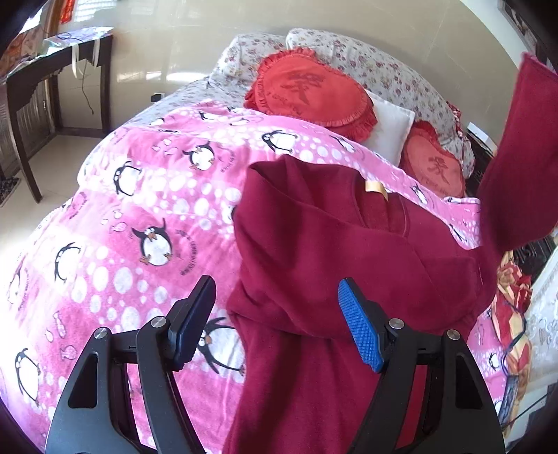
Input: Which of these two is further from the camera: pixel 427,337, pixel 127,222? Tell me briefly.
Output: The farther one is pixel 127,222.
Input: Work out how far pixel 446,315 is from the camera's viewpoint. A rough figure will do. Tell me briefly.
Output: Somewhere near 0.21 meters.
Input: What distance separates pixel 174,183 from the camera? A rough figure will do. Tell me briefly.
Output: It's 0.24 meters away.
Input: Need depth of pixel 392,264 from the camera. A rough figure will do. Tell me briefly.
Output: The depth is 0.23 meters.
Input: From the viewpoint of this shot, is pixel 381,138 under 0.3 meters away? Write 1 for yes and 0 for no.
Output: 0
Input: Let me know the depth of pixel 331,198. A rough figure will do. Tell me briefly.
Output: Its depth is about 0.26 meters.
